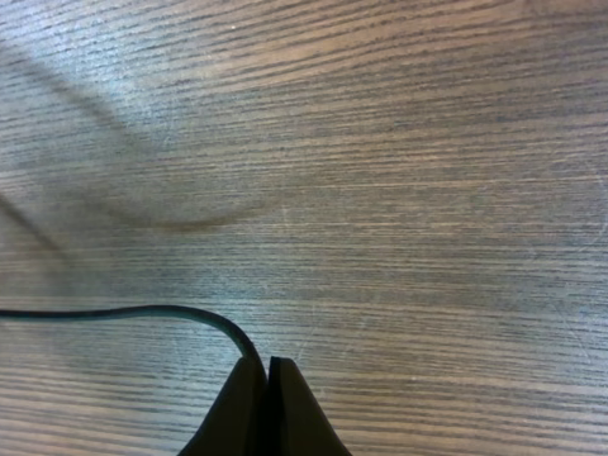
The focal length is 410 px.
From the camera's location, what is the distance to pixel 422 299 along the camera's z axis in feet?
0.51

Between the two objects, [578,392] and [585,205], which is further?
[578,392]

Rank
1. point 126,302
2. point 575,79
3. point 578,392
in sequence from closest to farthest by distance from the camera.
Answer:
point 575,79
point 578,392
point 126,302

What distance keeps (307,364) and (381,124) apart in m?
0.10

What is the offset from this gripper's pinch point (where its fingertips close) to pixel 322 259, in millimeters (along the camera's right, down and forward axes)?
(15, -23, 64)

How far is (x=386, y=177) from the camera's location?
14.4 cm

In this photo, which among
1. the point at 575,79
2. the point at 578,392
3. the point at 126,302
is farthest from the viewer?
the point at 126,302

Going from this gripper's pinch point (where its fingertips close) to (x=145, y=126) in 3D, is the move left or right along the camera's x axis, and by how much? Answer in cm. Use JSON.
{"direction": "left", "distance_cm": 5.4}

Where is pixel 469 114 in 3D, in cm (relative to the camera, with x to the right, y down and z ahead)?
(5.1, -3.5, 13.2)

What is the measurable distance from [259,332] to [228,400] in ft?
0.35

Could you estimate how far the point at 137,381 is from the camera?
0.20 m

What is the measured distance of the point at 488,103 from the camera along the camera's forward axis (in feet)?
0.43

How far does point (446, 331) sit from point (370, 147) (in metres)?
0.07

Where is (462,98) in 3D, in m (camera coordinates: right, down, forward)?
(0.049, -0.040, 0.131)

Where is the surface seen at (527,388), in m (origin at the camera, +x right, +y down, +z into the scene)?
(0.083, 0.060, 0.159)

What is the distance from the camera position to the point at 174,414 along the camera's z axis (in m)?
0.21

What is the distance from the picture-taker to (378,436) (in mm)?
182

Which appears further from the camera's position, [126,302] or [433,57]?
[126,302]

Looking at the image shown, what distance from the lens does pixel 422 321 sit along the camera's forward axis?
15.9cm

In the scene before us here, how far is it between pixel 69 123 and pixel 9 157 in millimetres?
40

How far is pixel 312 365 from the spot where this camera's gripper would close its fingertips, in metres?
0.09

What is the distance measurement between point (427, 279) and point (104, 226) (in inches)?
5.37

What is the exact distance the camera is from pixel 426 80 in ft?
0.43

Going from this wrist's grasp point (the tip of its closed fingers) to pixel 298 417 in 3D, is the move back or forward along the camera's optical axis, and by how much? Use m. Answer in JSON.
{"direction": "back", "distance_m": 0.029}

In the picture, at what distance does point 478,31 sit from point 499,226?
6.1 cm

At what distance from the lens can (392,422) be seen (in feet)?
0.58

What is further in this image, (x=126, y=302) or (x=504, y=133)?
(x=126, y=302)
